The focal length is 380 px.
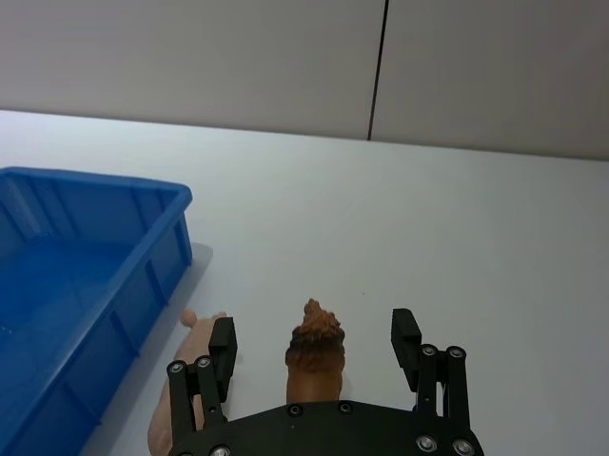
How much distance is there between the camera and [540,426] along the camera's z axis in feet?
0.77

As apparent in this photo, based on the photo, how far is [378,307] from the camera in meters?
0.31

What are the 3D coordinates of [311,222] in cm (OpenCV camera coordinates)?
(0.9, -0.6, 39.2)

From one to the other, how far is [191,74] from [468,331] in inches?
18.63

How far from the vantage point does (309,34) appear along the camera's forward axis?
468 millimetres

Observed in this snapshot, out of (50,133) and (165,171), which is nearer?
(165,171)

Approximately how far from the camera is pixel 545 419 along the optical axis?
0.24 m

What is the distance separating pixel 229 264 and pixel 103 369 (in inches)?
5.49

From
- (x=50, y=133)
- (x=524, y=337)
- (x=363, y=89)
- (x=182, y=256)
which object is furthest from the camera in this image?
(x=50, y=133)

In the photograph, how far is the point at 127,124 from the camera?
1.839 feet

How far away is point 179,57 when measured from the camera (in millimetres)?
511

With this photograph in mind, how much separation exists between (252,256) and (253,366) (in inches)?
4.43

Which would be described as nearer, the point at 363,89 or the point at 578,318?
the point at 578,318

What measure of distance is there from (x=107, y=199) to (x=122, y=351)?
0.14 meters

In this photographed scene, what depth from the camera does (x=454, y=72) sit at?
46.9cm

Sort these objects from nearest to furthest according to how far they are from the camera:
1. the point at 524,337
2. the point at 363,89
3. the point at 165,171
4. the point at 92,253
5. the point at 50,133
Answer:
the point at 524,337
the point at 92,253
the point at 165,171
the point at 363,89
the point at 50,133

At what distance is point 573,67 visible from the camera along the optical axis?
1.445 feet

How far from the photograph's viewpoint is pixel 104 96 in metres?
0.56

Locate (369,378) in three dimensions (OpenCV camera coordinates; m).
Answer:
(0.046, 0.104, 0.259)

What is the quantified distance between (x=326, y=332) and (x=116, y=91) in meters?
0.53

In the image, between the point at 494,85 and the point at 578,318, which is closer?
the point at 578,318

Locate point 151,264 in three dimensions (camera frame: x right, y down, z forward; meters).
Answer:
(-0.106, 0.026, 0.264)

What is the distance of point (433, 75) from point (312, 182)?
21.1 cm
